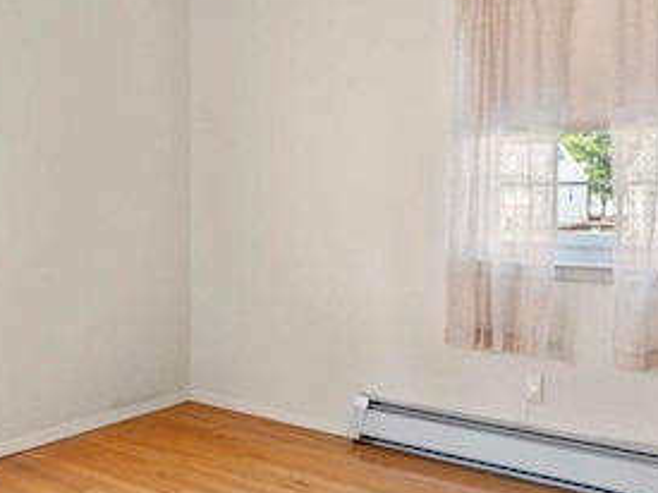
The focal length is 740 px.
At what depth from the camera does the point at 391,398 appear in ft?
12.1

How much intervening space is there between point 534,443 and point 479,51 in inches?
66.4

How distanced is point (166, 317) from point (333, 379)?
107 cm

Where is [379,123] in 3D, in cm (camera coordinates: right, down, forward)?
(24, -61, 365)

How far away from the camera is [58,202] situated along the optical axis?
3.61 meters

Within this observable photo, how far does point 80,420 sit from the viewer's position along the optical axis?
377 cm

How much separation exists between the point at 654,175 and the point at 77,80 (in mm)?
2680

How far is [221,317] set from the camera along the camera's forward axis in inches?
169

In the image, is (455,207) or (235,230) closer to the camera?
(455,207)

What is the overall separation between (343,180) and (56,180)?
4.70 feet

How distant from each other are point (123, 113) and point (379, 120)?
4.54 ft

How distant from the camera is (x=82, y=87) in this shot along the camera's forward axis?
3.68 m

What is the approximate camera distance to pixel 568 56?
10.1ft

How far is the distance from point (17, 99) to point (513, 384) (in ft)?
8.54

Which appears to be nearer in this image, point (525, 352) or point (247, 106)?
point (525, 352)

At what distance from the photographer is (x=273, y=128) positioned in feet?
13.1

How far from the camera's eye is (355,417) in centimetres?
369

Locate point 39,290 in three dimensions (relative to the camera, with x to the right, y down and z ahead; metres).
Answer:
(-1.41, 0.21, 3.55)

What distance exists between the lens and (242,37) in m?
4.10

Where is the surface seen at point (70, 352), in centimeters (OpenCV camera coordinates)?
(-131, 53, 371)
